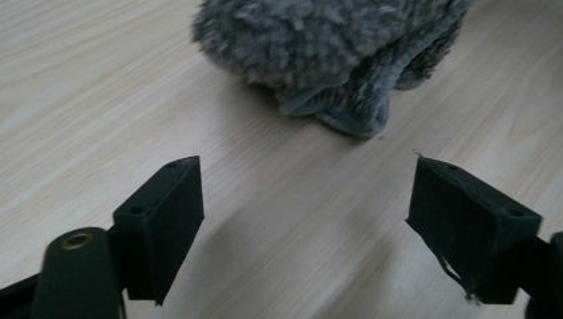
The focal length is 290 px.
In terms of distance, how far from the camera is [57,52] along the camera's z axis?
15.5 cm

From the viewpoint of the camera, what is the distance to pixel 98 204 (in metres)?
0.117

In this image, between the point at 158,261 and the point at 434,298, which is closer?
the point at 158,261

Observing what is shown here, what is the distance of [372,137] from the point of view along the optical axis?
0.449 feet

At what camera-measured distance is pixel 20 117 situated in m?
0.135

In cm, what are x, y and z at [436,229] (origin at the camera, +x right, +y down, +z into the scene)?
(4.5, 2.0, 8.3)

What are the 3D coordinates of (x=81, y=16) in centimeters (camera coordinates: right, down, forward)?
(-11.8, -8.4, 16.9)

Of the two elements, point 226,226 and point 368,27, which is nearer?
point 368,27

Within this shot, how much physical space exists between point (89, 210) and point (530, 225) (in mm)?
142

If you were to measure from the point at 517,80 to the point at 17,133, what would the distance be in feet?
0.835

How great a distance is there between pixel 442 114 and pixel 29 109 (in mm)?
203

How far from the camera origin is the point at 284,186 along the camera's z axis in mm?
124

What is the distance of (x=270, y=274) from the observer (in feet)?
0.352

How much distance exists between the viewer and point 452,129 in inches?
5.56

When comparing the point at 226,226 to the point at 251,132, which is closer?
the point at 226,226

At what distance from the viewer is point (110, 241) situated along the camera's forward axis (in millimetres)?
64

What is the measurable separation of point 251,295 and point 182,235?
0.130 feet
